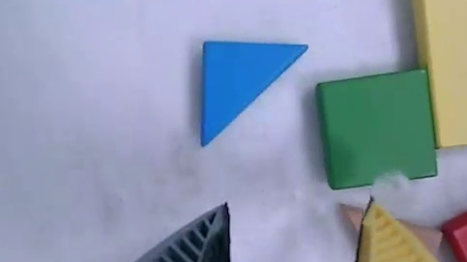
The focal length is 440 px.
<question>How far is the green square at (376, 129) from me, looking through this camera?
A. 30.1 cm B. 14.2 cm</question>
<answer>B.</answer>
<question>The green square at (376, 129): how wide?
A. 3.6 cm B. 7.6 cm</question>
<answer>A.</answer>
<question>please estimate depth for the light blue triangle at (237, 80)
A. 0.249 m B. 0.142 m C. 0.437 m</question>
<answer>B.</answer>
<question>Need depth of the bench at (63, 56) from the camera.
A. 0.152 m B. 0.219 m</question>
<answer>A.</answer>
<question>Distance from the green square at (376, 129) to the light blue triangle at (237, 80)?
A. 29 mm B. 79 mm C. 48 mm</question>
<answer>C.</answer>
